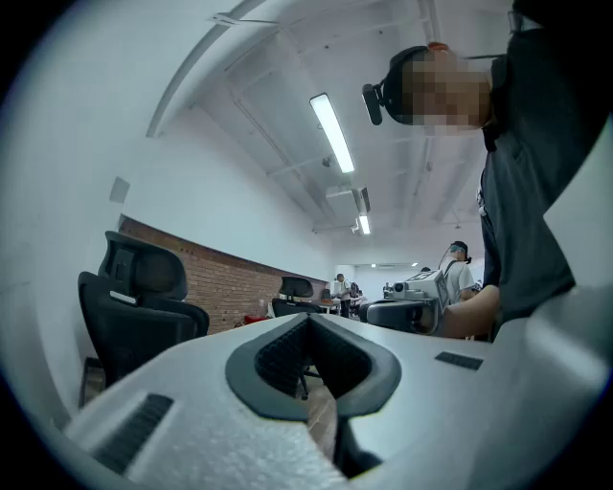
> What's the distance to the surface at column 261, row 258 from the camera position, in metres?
2.484
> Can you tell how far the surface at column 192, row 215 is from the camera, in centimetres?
143.4
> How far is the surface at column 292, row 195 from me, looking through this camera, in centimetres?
340.1
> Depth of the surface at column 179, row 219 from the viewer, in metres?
1.298
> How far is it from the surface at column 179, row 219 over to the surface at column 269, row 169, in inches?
74.8
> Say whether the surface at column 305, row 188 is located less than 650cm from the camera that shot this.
yes
